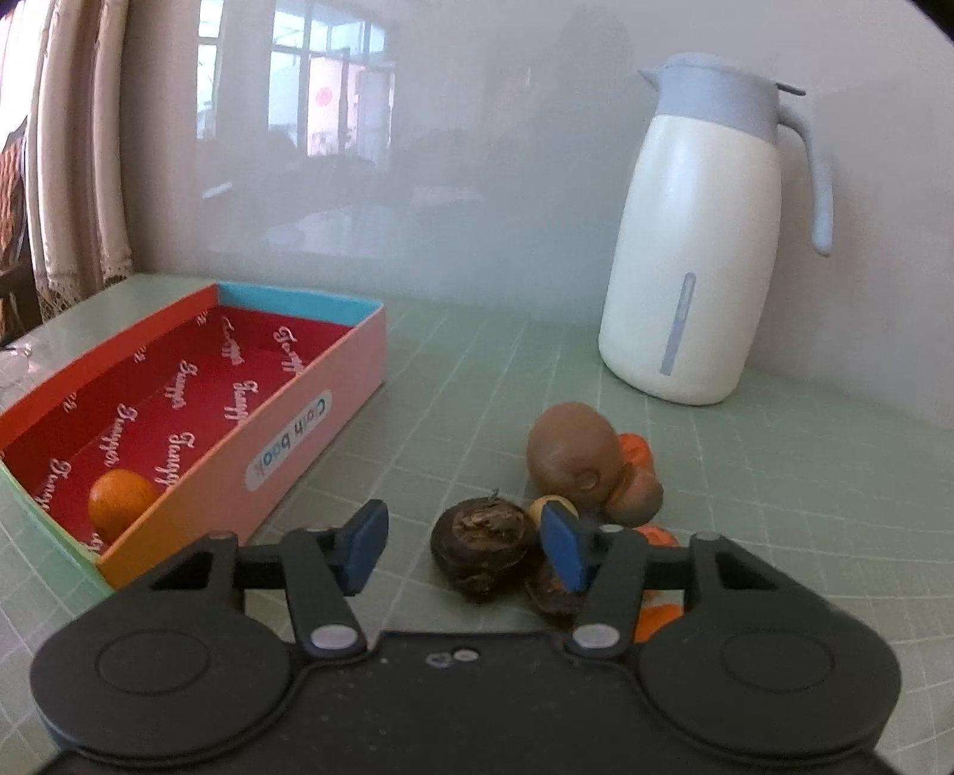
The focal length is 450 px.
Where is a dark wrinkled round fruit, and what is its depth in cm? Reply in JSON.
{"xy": [486, 546], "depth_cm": 16.8}
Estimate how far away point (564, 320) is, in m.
0.44
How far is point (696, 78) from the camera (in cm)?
20.9
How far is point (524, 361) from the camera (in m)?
0.36
